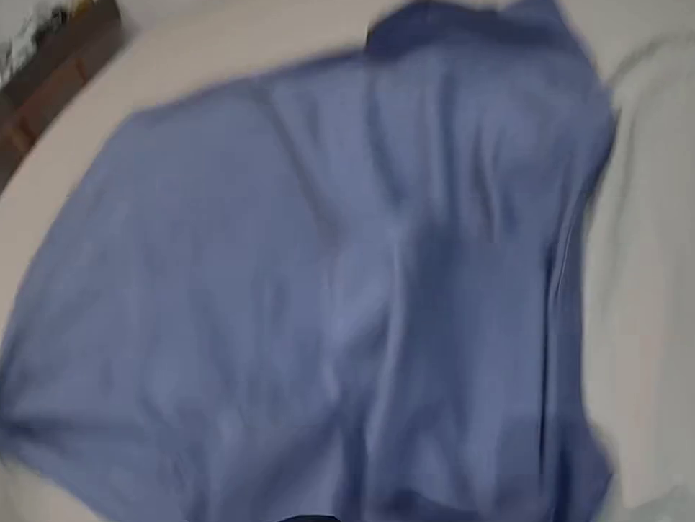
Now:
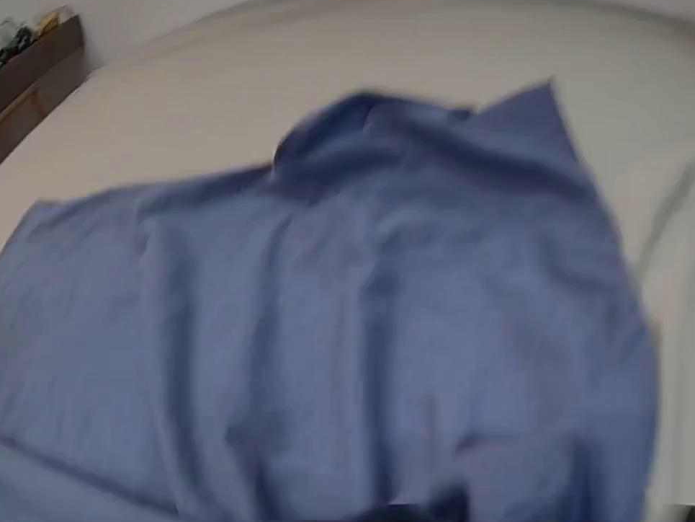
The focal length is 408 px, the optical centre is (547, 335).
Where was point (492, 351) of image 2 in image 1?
[508, 110]
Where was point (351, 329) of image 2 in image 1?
[421, 106]
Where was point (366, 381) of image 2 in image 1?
[431, 125]
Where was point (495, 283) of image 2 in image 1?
[511, 85]
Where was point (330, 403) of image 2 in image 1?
[408, 135]
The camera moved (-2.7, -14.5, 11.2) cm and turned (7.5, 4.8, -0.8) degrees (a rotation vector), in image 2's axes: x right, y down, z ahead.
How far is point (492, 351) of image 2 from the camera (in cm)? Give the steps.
In image 1: (508, 110)
Lens distortion: too large to triangulate
Depth ≈ 19.1 cm
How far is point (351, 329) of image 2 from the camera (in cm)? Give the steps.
In image 1: (421, 106)
Lens distortion: too large to triangulate
Depth ≈ 18.7 cm
